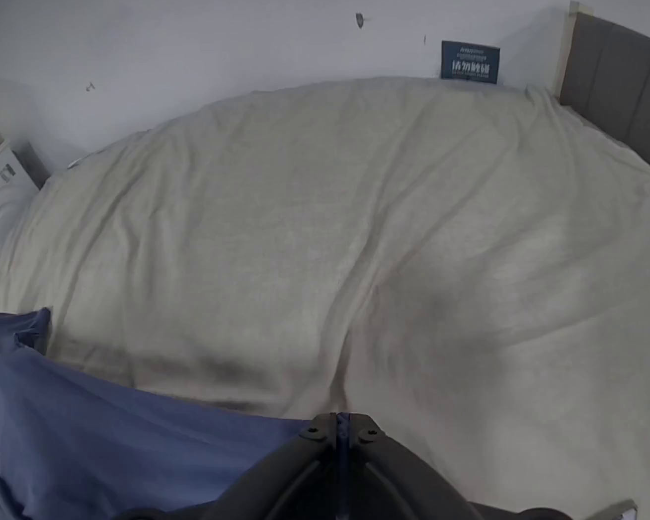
- Which sits closer to the camera, pixel (382,457) or pixel (159,367), in this frame?
- Pixel (382,457)
- Who's farther from the camera here, pixel (474,434) or pixel (176,319)?
- Pixel (176,319)
- Depth estimate for pixel (504,382), please.
- 176 mm
